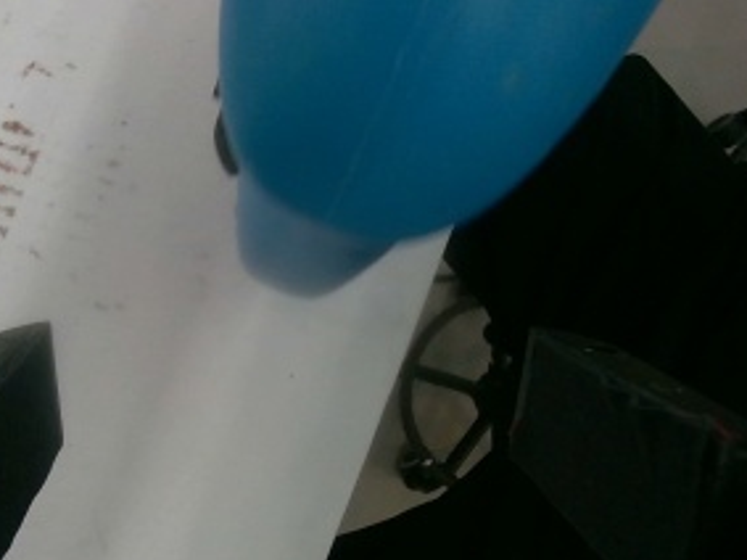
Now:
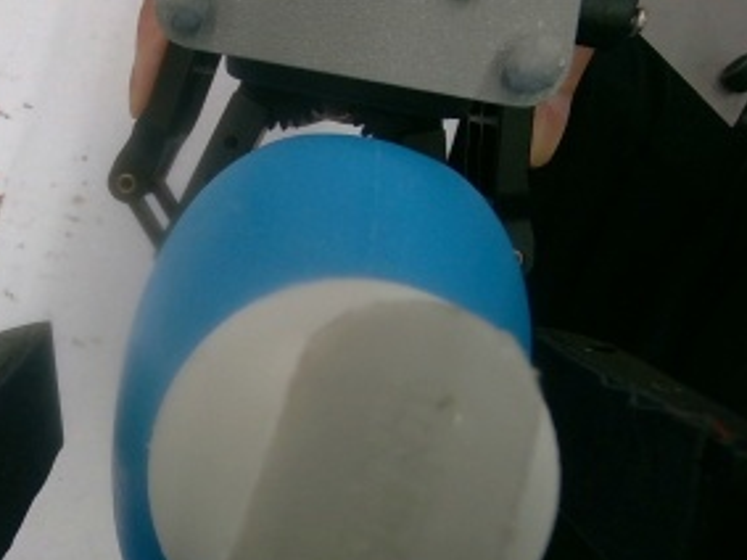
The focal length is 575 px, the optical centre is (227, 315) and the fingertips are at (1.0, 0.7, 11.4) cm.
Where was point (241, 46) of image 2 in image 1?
out of view
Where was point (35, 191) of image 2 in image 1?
[71, 151]
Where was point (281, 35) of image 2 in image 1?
out of view
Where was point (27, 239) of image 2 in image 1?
[58, 198]
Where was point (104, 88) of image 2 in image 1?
[150, 55]
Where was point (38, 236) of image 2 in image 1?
[69, 196]
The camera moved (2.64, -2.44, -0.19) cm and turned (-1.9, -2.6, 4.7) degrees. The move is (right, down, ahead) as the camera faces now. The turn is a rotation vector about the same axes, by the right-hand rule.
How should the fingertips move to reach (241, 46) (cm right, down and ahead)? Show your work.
Match in image 1: out of view, so can't triangulate
Estimated depth ≈ 13.4 cm
Right of the camera = (x − centre x) × depth / focal length = (241 − 227) × 13.4 / 575 = 0.3 cm
Down from the camera = (y − centre y) × depth / focal length = (46 − 315) × 13.4 / 575 = -6.3 cm
From the fingertips = (right, down, depth) − fingertips = (0.3, -6.3, 13.4) − (1.0, 0.7, 11.4) = (-0.7, -7.0, 2.0) cm
Between the fingers? no
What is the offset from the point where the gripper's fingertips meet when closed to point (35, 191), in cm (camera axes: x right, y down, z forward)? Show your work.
Match in image 1: (71, 151)
Lens distortion: small
Without the rotation = (71, 151) rotated by (1.9, 2.6, -4.7) degrees = (84, 145)
Shift in x = 84 − 35 = 49 px
Pixels from centre = 84 − 227 = -143 px
Depth = (focal length × move right − pixels from centre × move ahead) / shift = (575 × 2.64 − (-143) × (-0.19)) / 49 = (1518 − 27.17) / 49 = 1490.83 / 49 = 30.4 cm
Right of the camera = (x − centre x) × depth / focal length = (35 − 227) × 30.4 / 575 = -10.2 cm
Down from the camera = (y − centre y) × depth / focal length = (191 − 315) × 30.4 / 575 = -6.6 cm
From the fingertips = (right, down, depth) − fingertips = (-10.2, -6.6, 30.4) − (1.0, 0.7, 11.4) = (-11.2, -7.3, 19.0) cm
Between the fingers? no
